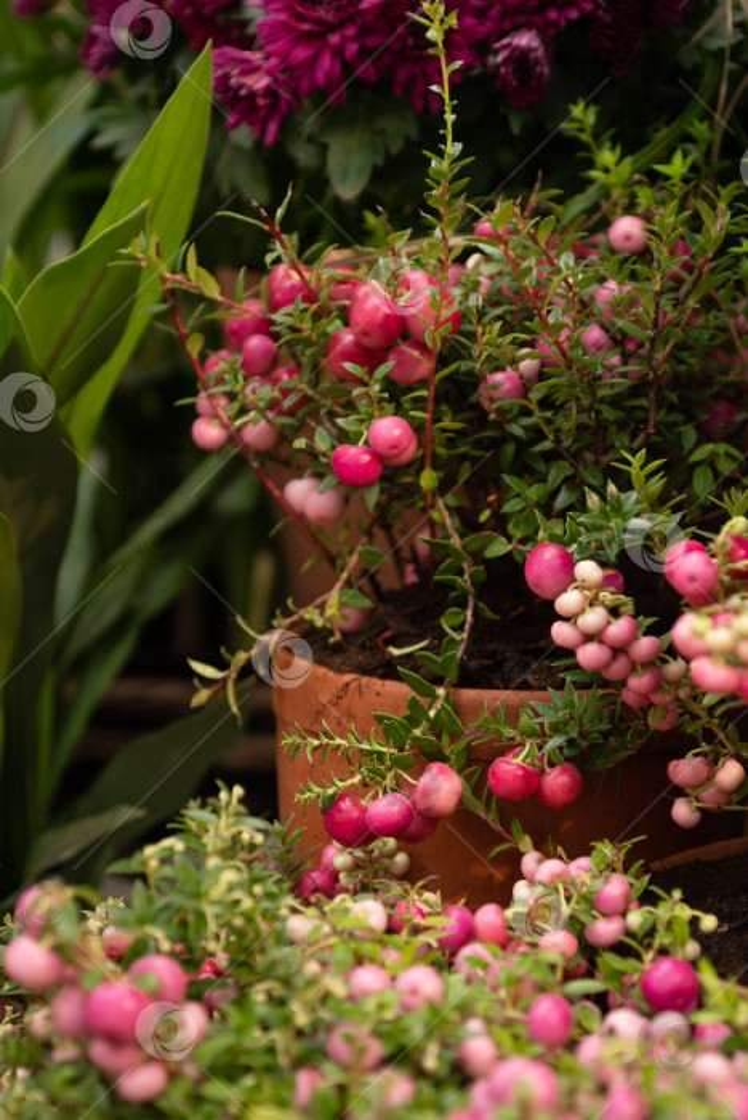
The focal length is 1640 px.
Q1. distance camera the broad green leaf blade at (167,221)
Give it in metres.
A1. approx. 0.567m

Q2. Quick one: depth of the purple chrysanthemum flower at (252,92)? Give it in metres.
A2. approx. 0.546m

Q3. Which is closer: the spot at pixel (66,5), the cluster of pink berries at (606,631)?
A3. the cluster of pink berries at (606,631)

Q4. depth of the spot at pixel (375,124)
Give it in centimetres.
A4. approx. 56.3cm

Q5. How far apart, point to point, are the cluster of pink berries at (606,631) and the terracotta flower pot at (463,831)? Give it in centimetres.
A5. approx. 9.2cm

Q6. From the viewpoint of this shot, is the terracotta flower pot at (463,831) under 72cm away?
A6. yes

